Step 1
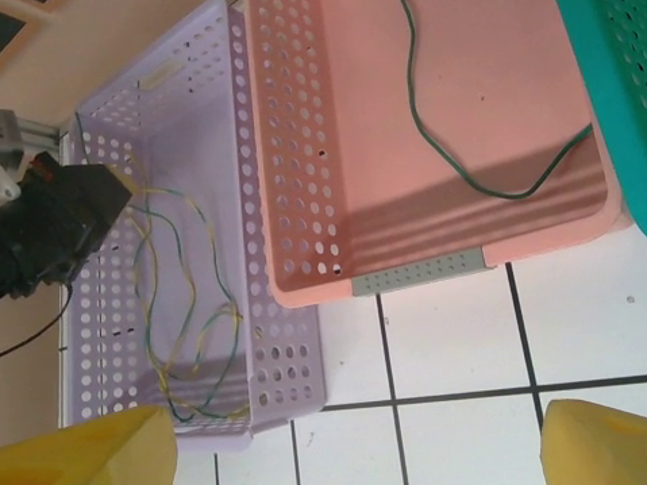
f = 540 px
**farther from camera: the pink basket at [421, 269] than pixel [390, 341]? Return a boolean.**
false

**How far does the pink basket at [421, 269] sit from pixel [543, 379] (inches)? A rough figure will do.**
4

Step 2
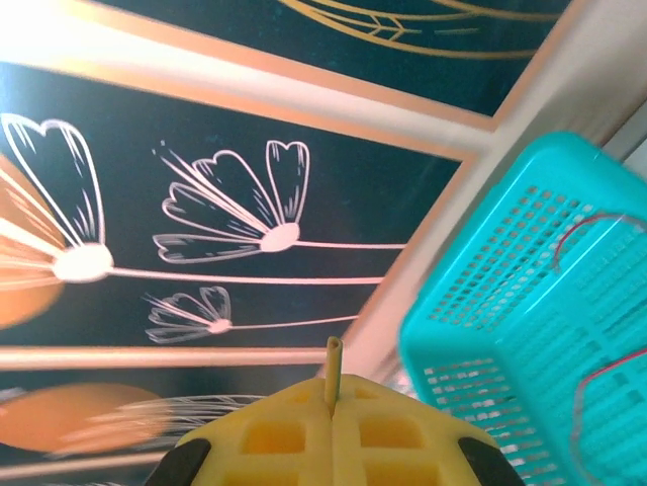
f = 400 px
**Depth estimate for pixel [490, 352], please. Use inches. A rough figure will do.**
17

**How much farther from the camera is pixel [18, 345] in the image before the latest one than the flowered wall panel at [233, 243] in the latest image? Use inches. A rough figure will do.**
14

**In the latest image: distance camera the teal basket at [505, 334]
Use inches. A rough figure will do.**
17

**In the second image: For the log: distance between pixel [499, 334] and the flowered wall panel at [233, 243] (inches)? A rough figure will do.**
11

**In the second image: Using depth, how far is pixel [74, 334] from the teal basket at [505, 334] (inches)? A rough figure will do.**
18

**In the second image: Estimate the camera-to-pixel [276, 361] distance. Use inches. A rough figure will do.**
21

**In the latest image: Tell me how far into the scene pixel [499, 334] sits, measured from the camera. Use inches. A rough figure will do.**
17

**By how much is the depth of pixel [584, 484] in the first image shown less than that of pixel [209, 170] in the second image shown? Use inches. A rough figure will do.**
9

